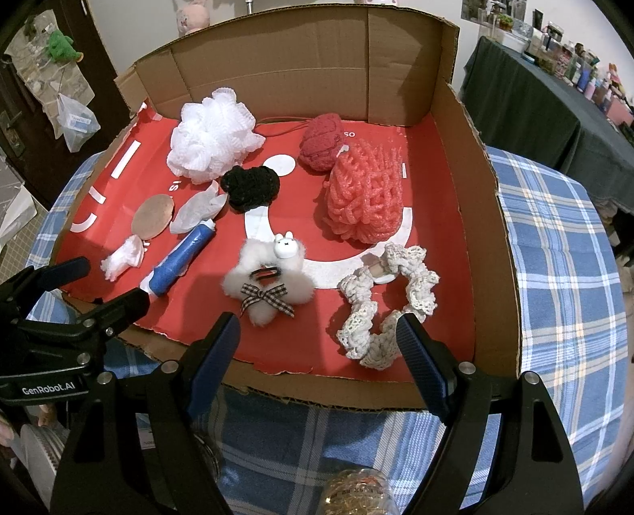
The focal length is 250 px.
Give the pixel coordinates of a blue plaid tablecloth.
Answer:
(560, 244)

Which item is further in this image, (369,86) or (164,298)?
(369,86)

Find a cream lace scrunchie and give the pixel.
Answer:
[383,304]

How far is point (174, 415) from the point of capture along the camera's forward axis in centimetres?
4.9

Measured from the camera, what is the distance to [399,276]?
16.3 centimetres

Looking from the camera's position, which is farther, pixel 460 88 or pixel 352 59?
pixel 460 88

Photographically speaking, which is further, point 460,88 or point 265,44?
point 460,88

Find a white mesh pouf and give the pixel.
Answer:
(212,139)

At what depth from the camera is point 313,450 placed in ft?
0.397

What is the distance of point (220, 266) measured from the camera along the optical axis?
182 millimetres

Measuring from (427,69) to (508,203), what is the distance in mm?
154

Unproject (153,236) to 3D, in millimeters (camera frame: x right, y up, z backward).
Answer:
(-157, 20, -202)

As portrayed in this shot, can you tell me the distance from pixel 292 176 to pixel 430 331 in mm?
173

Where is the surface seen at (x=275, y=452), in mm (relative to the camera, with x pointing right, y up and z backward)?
(-26, -125, -122)

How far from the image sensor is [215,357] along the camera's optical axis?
0.081 meters

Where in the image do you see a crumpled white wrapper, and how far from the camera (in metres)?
(198, 209), 0.183 metres

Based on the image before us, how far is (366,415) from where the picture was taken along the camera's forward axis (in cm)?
12.7

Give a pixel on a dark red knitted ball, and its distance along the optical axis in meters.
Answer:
[323, 143], 0.198 meters

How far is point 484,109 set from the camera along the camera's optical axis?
66.2 cm

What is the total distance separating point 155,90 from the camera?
0.215 m

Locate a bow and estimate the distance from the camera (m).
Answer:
[268, 280], 0.160 m

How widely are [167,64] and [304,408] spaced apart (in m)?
0.361

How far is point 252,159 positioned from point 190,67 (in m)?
0.145
